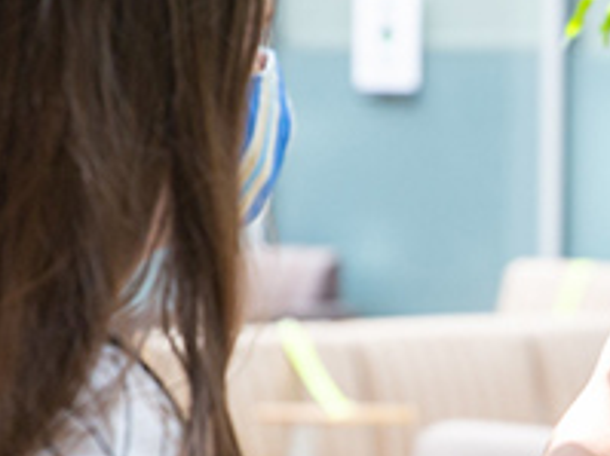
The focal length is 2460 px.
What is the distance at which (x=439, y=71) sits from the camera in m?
9.44

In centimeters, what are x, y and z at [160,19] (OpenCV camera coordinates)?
(-6, -9, 113)

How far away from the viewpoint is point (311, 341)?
23.3 feet

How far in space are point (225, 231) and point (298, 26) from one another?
873cm

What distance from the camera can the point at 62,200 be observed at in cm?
110

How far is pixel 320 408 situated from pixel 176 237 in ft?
19.1

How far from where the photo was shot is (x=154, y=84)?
1.13 metres

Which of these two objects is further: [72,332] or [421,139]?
[421,139]

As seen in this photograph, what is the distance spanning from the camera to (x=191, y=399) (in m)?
1.11

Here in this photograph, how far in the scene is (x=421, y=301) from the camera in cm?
971

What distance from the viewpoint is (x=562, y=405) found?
23.8 ft

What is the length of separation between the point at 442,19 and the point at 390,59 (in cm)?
28

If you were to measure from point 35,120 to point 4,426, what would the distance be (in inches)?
5.6

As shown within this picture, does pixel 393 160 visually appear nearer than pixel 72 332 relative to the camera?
No

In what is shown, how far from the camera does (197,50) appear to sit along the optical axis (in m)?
1.14

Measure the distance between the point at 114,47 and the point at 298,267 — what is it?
8.84 m

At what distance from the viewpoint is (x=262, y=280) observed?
1.24 metres

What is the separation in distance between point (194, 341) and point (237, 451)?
0.05 metres

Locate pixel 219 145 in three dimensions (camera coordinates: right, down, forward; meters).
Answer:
(-0.04, -0.04, 1.15)

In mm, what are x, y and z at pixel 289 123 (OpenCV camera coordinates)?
(-9, -63, 1500)
